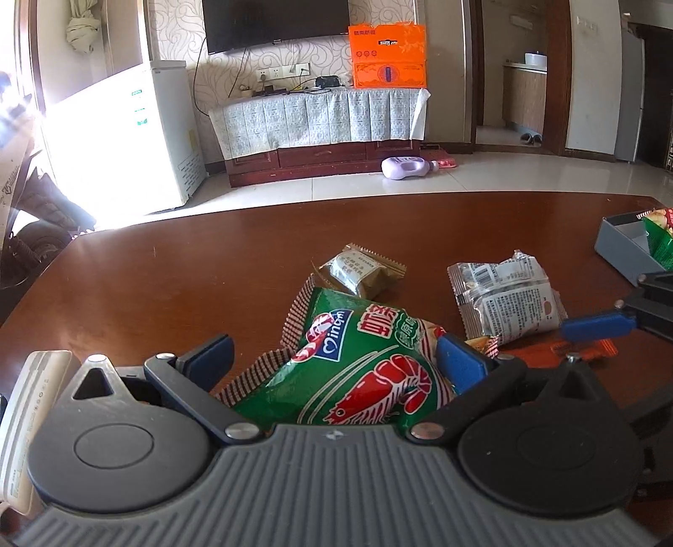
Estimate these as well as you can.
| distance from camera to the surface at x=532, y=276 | 0.20 m |
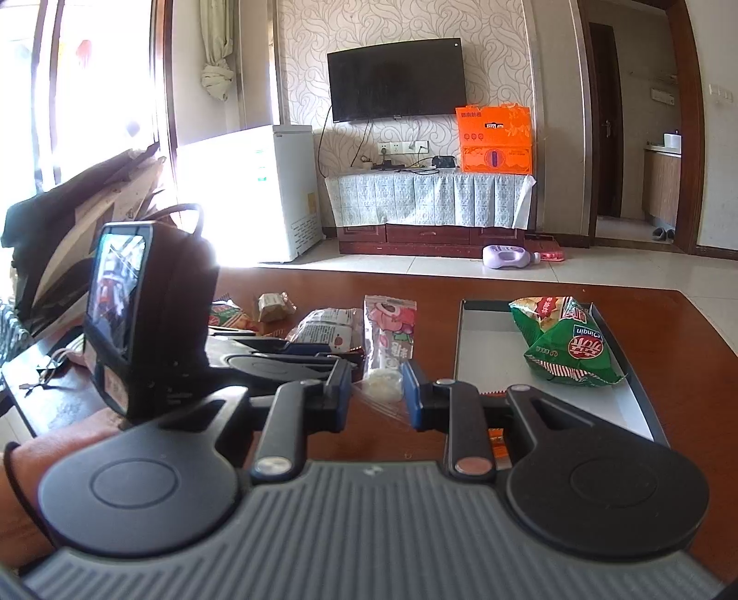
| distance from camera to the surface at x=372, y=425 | 0.29 m |
